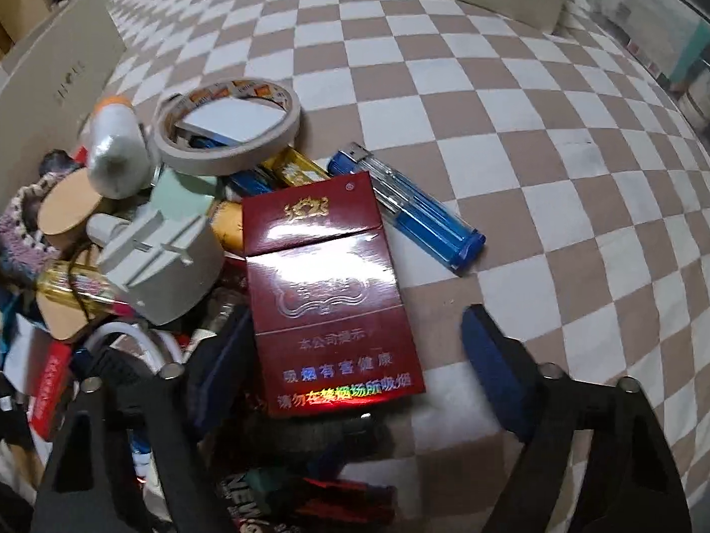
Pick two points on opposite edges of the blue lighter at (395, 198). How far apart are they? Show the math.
Physical size ~ 8.6 cm
Edge pixels: (335, 153), (475, 259)
Apparent size = sqrt((475 - 335)**2 + (259 - 153)**2) = 176 px
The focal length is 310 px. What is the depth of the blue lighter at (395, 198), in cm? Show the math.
Depth = focal length * physical size / apparent size = 310 * 8.6 / 176 = 15.1 cm
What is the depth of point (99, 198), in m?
0.14
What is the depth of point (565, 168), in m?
0.16
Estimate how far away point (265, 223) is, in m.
0.12
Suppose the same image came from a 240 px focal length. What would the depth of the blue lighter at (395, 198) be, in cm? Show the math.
Depth = focal length * physical size / apparent size = 240 * 8.6 / 176 = 11.7 cm
